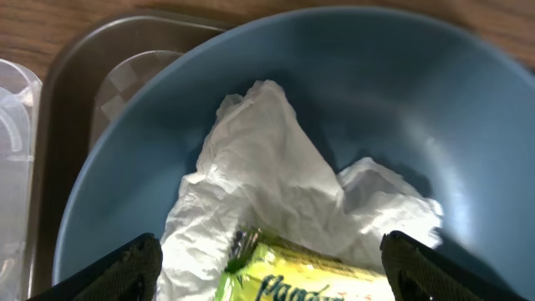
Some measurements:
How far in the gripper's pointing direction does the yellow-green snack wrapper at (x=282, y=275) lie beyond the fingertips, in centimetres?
0.5 cm

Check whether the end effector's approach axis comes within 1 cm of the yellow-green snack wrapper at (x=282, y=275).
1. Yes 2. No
2. No

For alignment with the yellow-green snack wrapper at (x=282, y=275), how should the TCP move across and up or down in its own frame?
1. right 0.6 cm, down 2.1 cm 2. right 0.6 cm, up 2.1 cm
1. right 0.6 cm, down 2.1 cm

